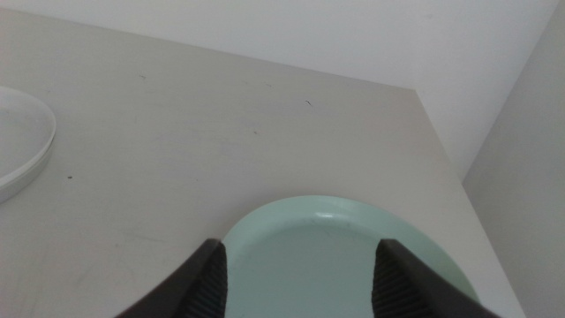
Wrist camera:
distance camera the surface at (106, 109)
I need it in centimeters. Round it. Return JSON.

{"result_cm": 43}

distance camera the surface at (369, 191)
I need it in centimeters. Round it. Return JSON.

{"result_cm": 40}

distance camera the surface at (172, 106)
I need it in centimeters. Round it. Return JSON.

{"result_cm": 46}

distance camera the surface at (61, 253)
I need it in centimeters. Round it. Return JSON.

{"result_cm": 28}

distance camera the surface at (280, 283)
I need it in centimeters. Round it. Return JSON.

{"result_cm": 28}

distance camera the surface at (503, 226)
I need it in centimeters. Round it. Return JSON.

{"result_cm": 59}

